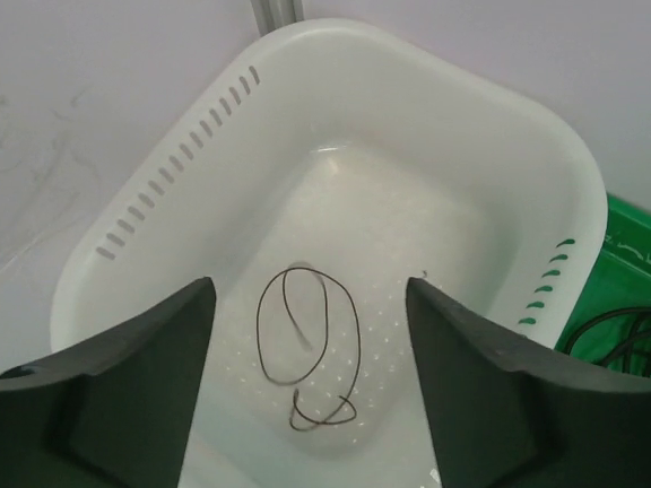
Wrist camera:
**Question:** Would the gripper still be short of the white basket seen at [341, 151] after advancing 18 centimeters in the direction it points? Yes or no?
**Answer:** yes

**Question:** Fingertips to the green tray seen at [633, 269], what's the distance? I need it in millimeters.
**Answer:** Something like 405 millimeters.

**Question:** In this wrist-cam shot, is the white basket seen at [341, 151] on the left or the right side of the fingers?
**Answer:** Right.

